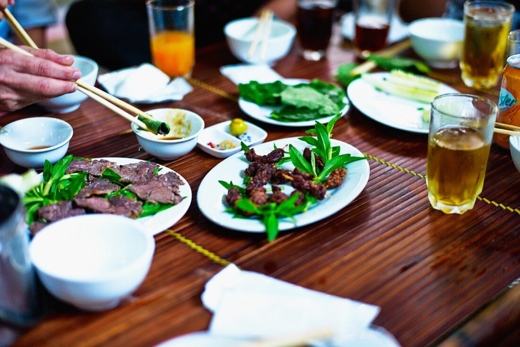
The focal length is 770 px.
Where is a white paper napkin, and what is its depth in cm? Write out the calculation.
Location: (278, 306)
Edges: (202, 297), (373, 317)
Apparent size = √((373 - 202)² + (317 - 297)²) = 172 px
Real size ≈ 16.6 cm
Distance from the camera = focal length × real size / apparent size = 770 × 16.6 / 172 = 74.3 cm
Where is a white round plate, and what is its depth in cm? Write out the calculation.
Location: (236, 175)
Edges: (197, 197), (367, 180)
Apparent size = √((367 - 197)² + (197 - 180)²) = 171 px
Real size ≈ 20.3 cm
Distance from the camera = focal length × real size / apparent size = 770 × 20.3 / 171 = 91.4 cm
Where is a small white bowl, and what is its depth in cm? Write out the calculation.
Location: (92, 259)
Edges: (33, 263), (152, 254)
Apparent size = √((152 - 33)² + (263 - 254)²) = 119 px
Real size ≈ 12.3 cm
Distance from the camera = focal length × real size / apparent size = 770 × 12.3 / 119 = 79.6 cm
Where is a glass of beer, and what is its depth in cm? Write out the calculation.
Location: (458, 150)
Edges: (450, 212), (466, 94)
Apparent size = √((466 - 450)² + (212 - 94)²) = 119 px
Real size ≈ 13.7 cm
Distance from the camera = focal length × real size / apparent size = 770 × 13.7 / 119 = 88.6 cm
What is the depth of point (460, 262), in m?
0.84
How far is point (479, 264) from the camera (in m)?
0.83
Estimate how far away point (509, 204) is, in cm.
93.2
